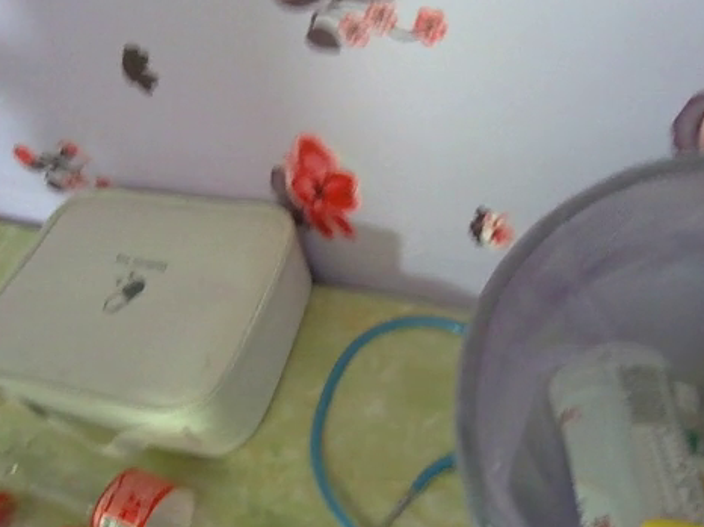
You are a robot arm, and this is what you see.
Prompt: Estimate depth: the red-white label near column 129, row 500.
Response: 43.0 centimetres.

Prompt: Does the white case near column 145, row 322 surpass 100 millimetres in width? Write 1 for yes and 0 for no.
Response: 1

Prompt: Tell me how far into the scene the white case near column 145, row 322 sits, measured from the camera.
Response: 48.8 centimetres.

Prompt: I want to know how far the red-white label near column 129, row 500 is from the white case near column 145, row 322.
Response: 14.4 centimetres.

